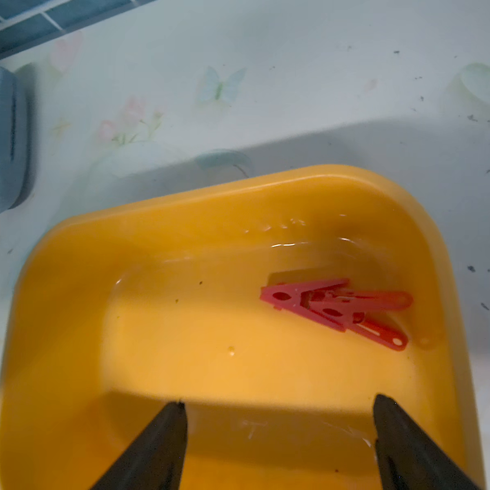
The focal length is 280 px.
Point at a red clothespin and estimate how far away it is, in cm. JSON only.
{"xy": [335, 307], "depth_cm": 16.1}
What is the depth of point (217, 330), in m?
0.198
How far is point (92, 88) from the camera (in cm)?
30.1
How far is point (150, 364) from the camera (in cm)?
21.1
